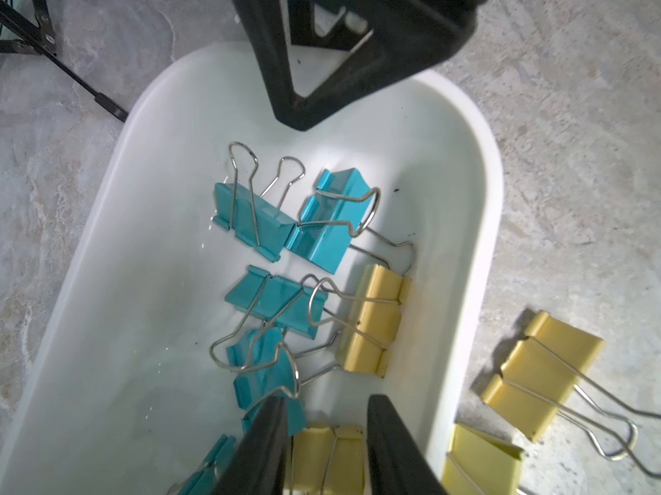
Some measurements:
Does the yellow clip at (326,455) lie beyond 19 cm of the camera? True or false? false
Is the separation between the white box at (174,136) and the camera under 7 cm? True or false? false
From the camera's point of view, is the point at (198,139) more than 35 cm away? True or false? false
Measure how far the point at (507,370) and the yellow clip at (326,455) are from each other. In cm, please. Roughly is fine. 10 cm
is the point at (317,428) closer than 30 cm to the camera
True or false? true
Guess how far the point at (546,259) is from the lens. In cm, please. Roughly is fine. 14 cm
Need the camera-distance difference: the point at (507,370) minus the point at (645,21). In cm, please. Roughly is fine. -2 cm
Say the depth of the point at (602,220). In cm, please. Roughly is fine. 14 cm
